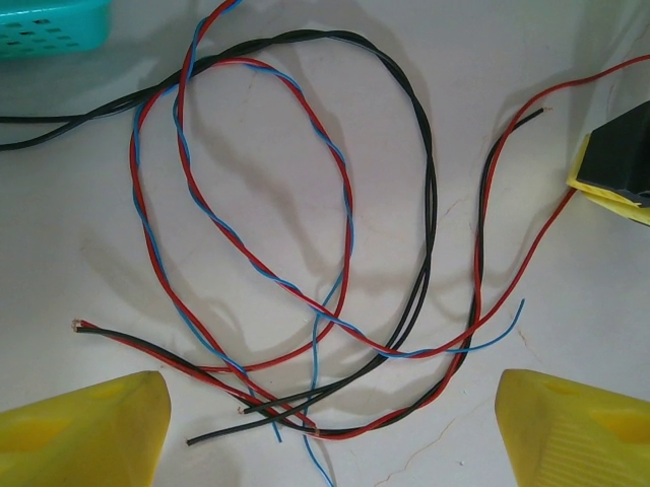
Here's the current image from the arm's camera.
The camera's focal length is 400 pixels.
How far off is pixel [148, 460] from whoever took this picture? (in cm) 9
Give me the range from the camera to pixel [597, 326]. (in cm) 31
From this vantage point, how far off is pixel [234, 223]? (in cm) 24
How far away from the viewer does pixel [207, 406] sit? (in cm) 24
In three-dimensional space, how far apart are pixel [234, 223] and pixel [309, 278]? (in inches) 2
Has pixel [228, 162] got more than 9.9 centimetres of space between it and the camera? Yep
